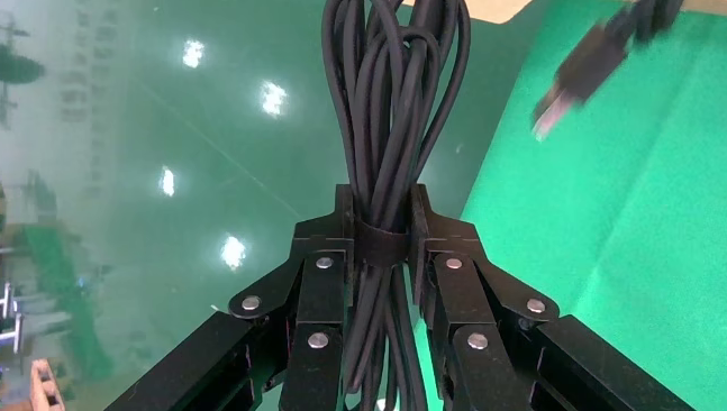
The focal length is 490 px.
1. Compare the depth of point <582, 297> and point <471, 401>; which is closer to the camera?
Point <471, 401>.
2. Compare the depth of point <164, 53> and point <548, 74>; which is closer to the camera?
Point <548, 74>.
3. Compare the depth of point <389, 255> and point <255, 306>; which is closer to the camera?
Point <255, 306>.
